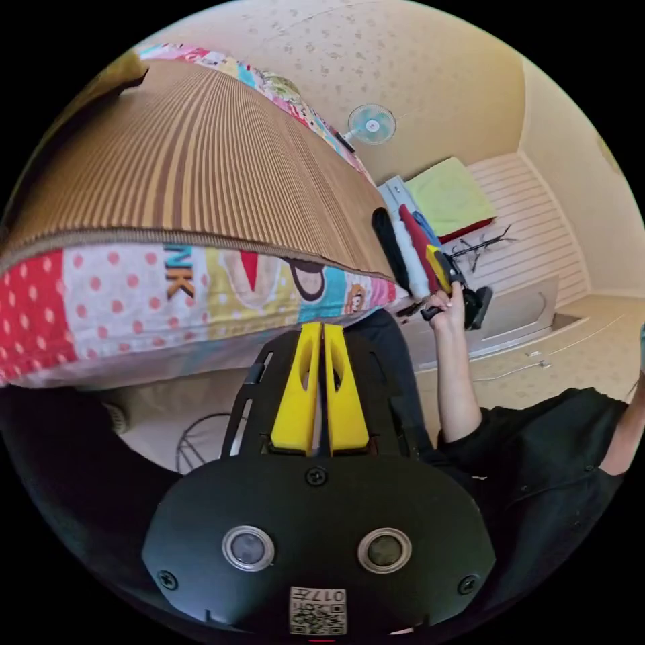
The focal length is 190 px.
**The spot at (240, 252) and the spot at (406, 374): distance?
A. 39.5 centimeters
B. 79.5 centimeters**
A

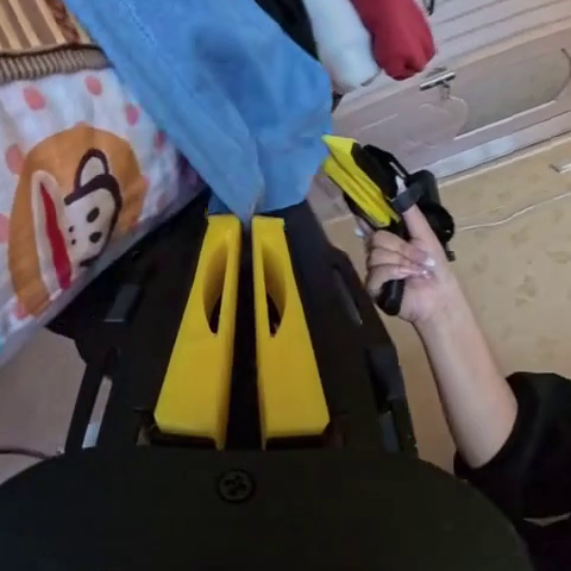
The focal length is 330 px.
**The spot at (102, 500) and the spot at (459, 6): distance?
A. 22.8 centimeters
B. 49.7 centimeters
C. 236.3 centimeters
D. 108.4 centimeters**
C

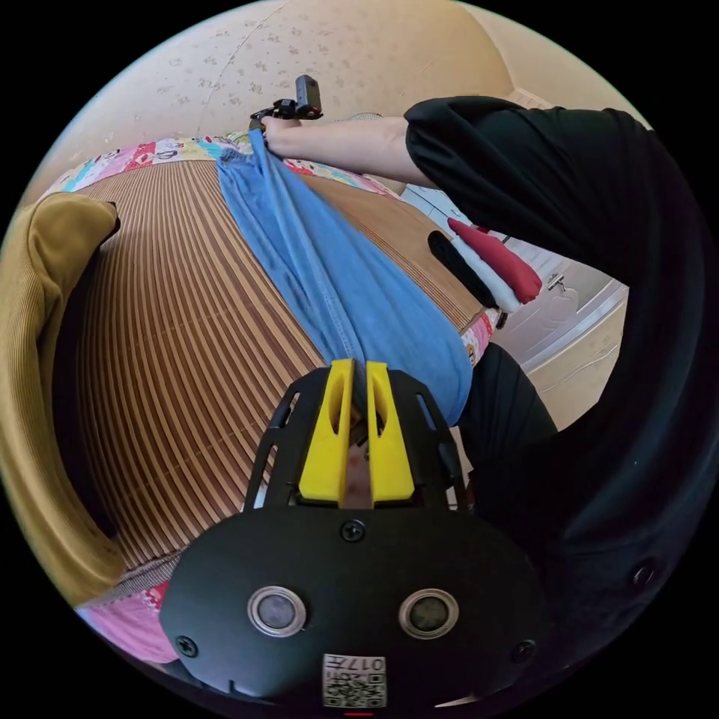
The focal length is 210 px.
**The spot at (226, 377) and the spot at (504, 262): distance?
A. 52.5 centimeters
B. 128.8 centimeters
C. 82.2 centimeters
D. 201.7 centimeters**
C

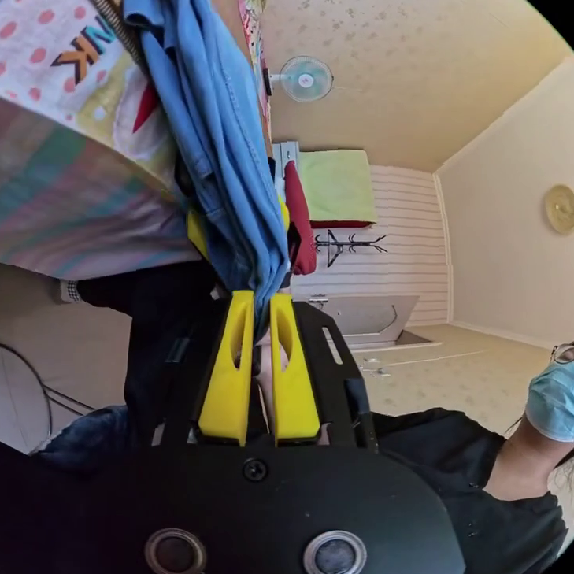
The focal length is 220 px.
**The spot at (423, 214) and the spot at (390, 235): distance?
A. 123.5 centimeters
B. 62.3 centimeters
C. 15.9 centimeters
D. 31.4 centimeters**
B

